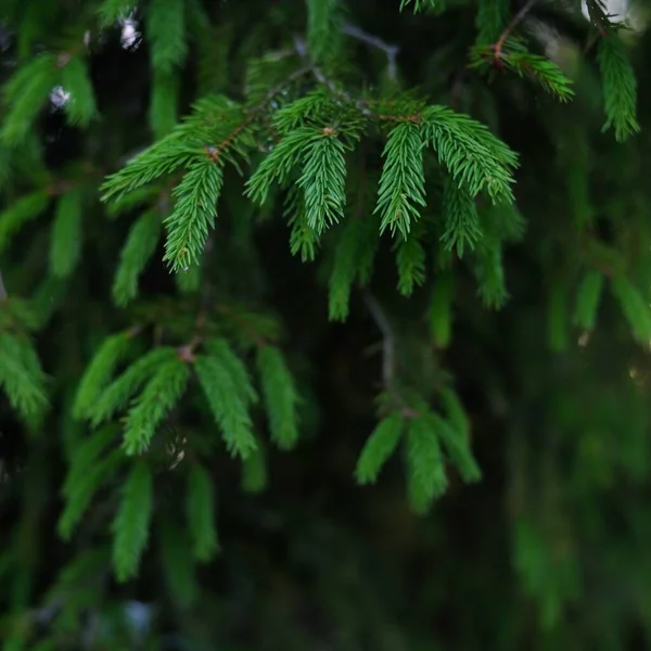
To fit around the out-of-focus branch seen at (378, 45), the fingers should spread 5 millimetres.
The brown twig seen at (387, 354) lies at roughly 714 millimetres from the camera.
